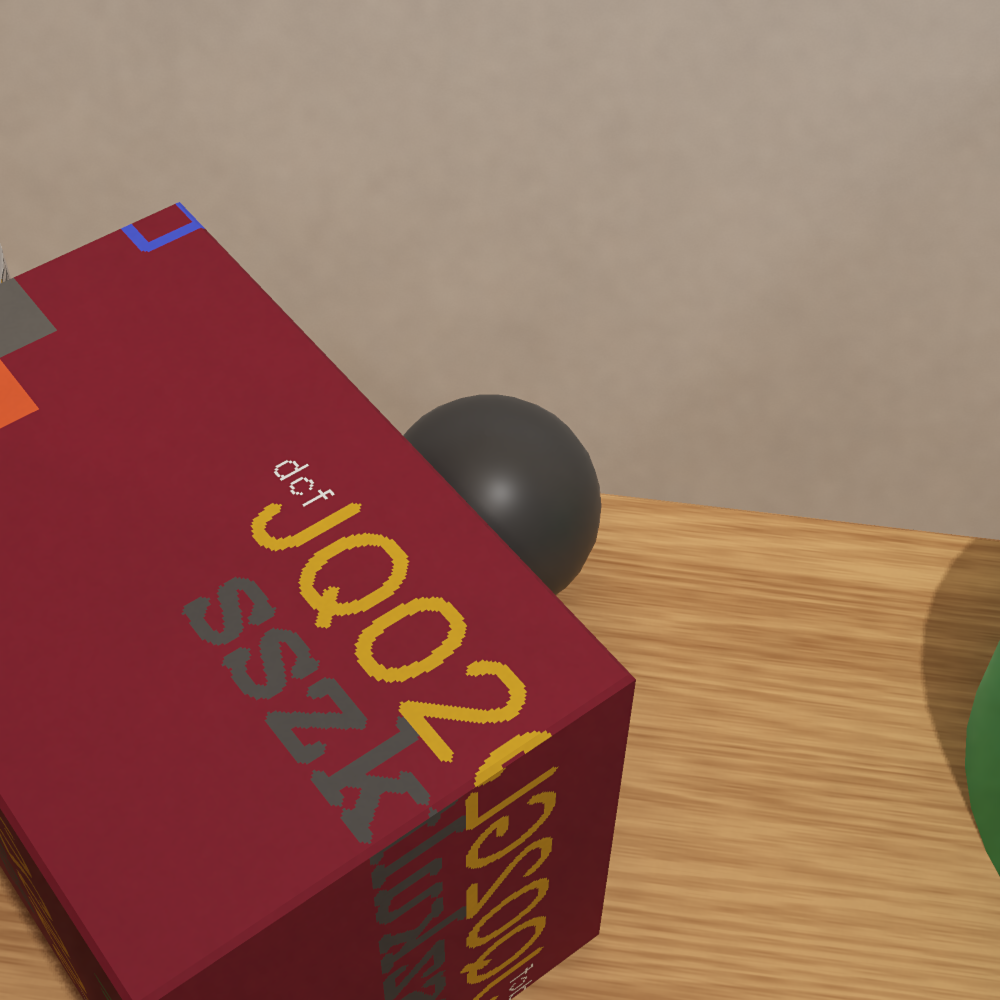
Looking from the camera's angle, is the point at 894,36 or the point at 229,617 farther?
the point at 894,36

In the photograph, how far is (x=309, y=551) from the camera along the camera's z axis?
213 mm

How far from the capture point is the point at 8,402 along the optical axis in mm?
229

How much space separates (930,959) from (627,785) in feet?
0.184

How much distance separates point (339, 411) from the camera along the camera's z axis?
0.750 feet

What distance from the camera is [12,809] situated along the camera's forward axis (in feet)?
0.622

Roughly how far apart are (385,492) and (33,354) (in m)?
0.057

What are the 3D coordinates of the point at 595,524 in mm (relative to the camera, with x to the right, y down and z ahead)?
(17, 4, 285)

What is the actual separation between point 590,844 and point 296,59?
51.0cm

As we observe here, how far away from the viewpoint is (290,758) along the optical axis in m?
0.194

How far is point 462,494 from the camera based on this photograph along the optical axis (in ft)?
0.894

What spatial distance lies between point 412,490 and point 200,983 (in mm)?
71

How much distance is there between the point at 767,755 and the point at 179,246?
131 mm

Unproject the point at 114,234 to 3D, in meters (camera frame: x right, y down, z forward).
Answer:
(-0.059, -0.041, 0.251)

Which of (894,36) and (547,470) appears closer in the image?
(547,470)

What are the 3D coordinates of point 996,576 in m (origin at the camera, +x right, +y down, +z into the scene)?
(0.094, 0.014, 0.308)

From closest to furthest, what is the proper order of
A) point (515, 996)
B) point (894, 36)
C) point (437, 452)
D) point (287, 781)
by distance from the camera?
1. point (287, 781)
2. point (515, 996)
3. point (437, 452)
4. point (894, 36)

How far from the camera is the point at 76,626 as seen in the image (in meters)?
0.206

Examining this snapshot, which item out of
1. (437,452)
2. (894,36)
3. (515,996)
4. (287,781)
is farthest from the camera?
(894,36)

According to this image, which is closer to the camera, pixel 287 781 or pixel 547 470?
pixel 287 781

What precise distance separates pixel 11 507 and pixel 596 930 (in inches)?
4.45

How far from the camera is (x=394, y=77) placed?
2.216ft

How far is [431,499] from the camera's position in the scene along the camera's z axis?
219 mm
